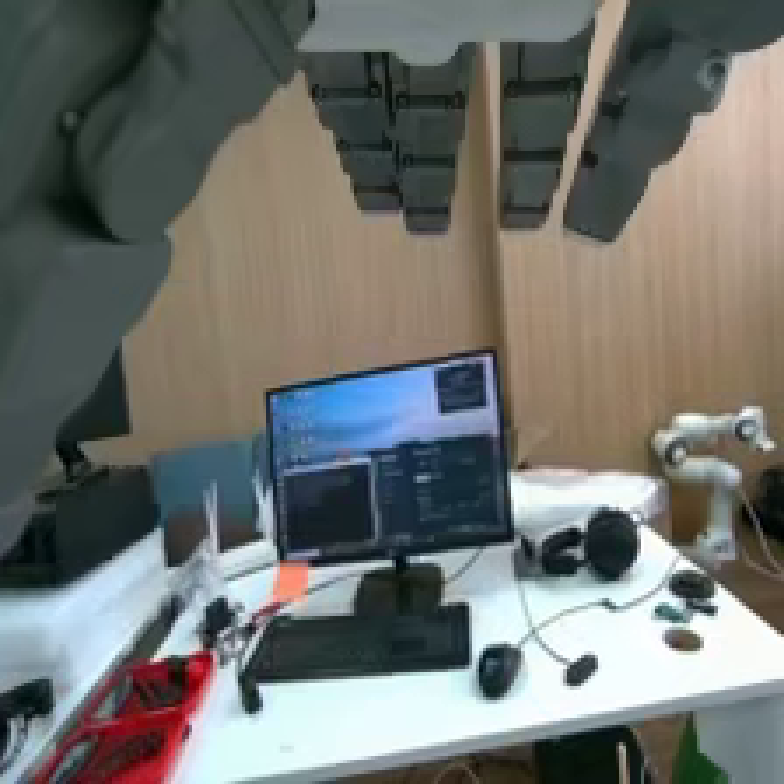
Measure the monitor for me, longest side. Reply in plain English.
It measures roughly 21.3 inches.
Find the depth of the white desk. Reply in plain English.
About 30.7 inches.
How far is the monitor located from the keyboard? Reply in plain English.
Around 11.2 inches.
